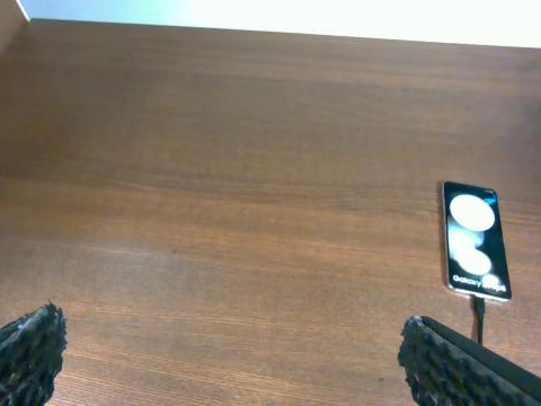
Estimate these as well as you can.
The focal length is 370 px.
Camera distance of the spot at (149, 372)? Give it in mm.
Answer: The range from the camera to the spot at (149, 372) is 382 millimetres.
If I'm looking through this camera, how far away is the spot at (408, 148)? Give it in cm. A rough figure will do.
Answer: The range from the camera to the spot at (408, 148) is 59 centimetres.
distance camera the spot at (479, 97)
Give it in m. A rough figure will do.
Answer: In this image, the depth of the spot at (479, 97) is roughly 0.66 metres.
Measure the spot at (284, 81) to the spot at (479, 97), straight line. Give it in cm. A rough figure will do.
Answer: The 3D distance between the spot at (284, 81) and the spot at (479, 97) comes to 34 centimetres.
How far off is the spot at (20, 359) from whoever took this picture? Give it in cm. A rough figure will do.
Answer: Seen from the camera, the spot at (20, 359) lies at a depth of 7 centimetres.
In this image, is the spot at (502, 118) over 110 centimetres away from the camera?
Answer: nope
